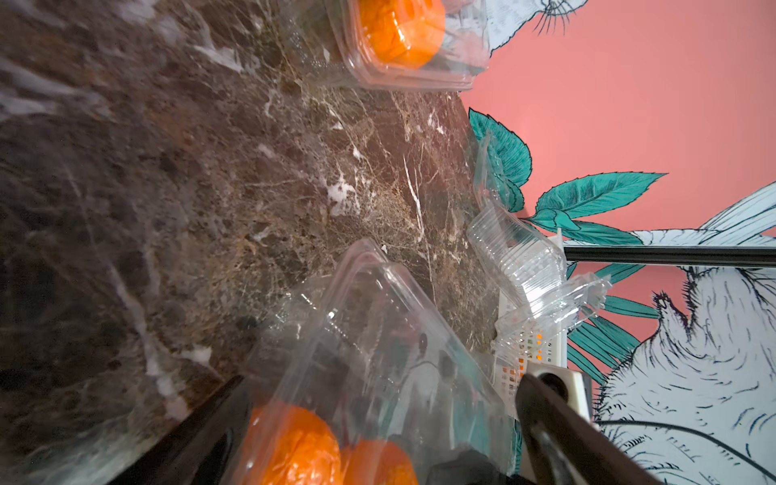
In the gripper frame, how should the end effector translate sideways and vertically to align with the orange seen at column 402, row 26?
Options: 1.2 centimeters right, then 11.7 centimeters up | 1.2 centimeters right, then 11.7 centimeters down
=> 1.2 centimeters right, then 11.7 centimeters up
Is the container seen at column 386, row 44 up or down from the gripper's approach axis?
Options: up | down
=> up
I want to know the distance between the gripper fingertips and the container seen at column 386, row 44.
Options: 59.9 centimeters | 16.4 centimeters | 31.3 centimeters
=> 16.4 centimeters
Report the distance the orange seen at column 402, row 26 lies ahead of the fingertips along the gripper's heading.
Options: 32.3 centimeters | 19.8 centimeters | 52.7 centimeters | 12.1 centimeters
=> 12.1 centimeters
